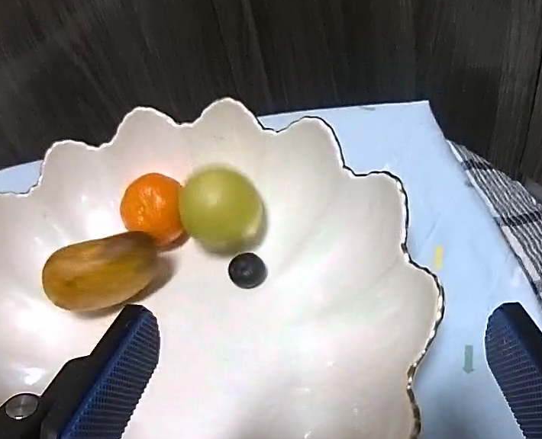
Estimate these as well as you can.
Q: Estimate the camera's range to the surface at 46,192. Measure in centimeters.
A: 29.6
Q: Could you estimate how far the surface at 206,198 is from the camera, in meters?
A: 0.262
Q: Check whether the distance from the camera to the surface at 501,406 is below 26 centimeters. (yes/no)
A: yes
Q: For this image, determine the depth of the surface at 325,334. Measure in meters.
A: 0.242
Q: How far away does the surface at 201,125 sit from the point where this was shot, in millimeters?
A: 294
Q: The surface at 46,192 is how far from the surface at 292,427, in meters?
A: 0.217
